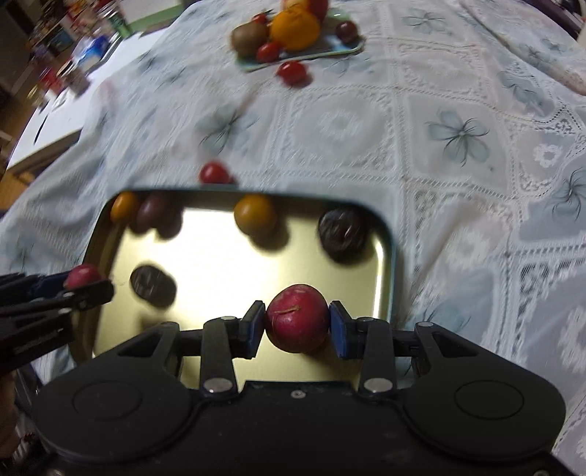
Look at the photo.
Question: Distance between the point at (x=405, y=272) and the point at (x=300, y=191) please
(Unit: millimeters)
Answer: 123 millimeters

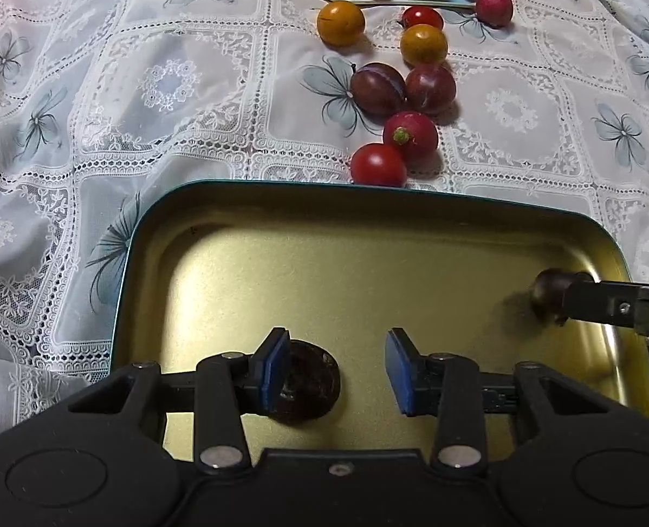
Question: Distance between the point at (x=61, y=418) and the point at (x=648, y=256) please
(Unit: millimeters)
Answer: 394 millimeters

